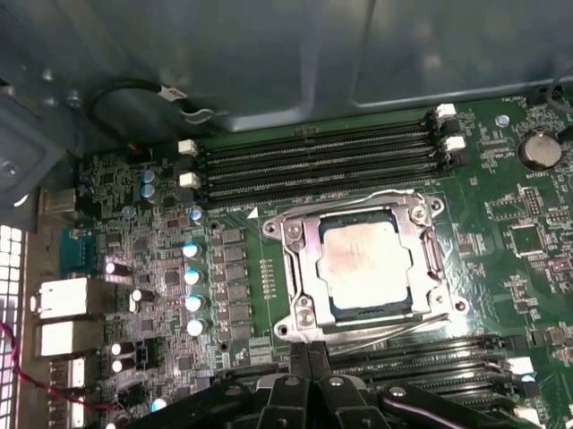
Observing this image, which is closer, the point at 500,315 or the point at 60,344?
the point at 60,344

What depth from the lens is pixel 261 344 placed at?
18.8 cm

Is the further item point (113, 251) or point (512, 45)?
point (113, 251)

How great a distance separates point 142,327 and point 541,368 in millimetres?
209

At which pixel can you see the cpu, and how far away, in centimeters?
[367, 263], 18.8 centimeters

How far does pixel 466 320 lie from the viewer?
186 millimetres

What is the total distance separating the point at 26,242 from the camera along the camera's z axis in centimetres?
17.0

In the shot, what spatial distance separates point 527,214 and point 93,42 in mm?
233

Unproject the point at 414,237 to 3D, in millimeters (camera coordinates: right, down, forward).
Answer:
(70, 10, 192)

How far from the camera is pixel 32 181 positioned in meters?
0.162

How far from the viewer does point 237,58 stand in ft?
0.536

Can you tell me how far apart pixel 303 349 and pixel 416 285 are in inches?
2.92

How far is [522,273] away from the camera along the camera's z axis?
19.1cm

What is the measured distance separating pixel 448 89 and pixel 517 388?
0.533 feet

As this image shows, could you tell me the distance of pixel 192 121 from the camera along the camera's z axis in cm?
20.3

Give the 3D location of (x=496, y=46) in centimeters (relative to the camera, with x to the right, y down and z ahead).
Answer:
(10.6, -8.6, 17.5)

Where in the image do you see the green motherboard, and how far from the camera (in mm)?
(501, 223), 199 mm

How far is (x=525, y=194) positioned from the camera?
202 mm
